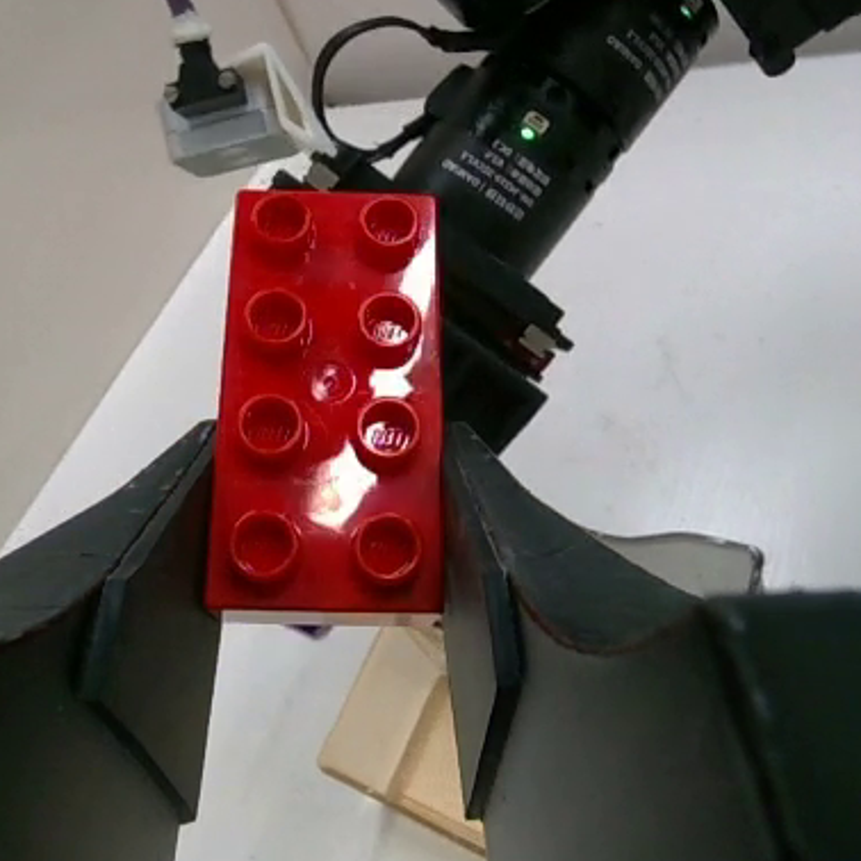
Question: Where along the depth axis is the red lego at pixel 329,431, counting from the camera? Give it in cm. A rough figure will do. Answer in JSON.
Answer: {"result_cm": 12}

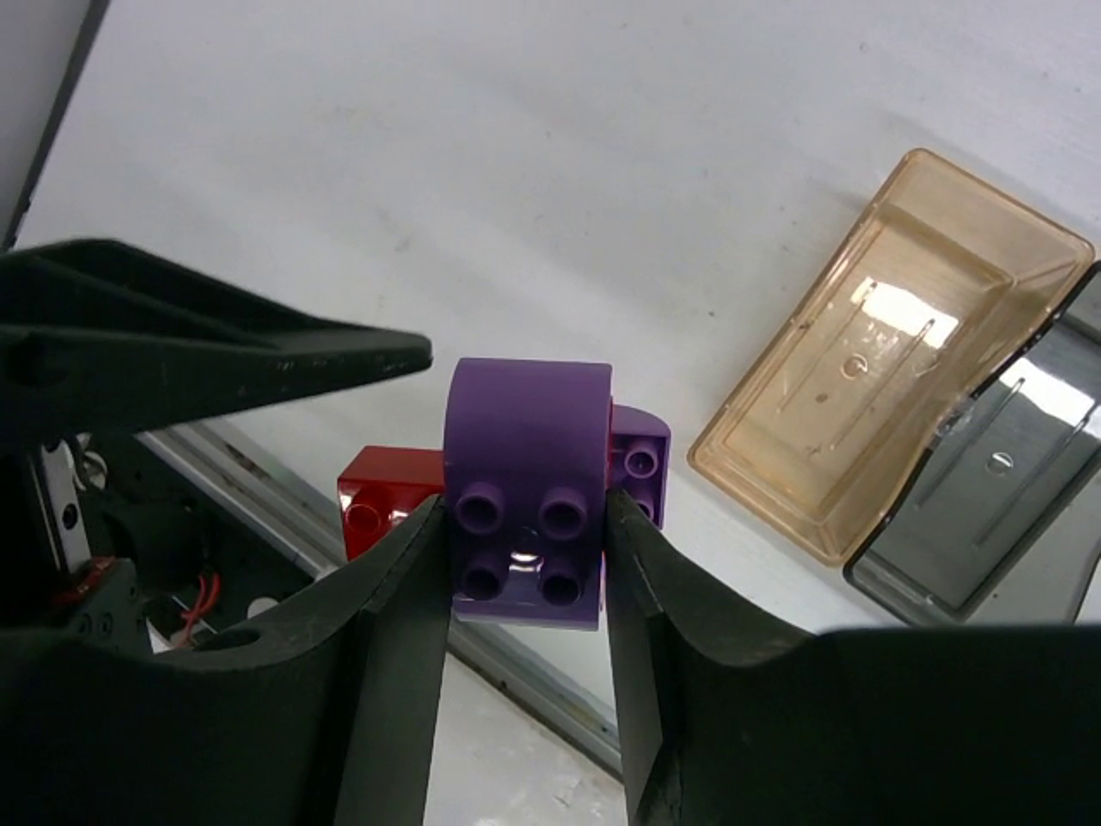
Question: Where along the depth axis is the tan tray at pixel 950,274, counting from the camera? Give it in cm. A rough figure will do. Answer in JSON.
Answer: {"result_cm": 32}

